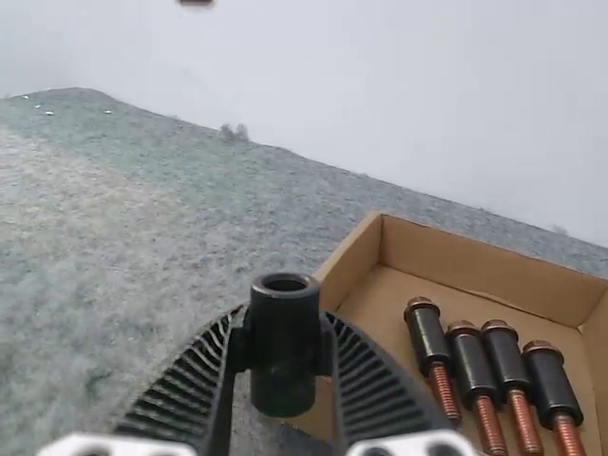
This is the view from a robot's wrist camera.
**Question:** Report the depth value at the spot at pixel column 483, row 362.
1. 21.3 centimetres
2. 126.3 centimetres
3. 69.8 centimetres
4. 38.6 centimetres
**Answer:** 1

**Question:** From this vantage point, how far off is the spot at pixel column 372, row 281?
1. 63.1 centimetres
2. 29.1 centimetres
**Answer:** 2

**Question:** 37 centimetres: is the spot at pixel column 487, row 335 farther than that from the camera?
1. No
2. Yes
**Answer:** 1

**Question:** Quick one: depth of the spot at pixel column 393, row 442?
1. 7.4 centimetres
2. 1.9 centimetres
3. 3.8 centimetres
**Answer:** 1

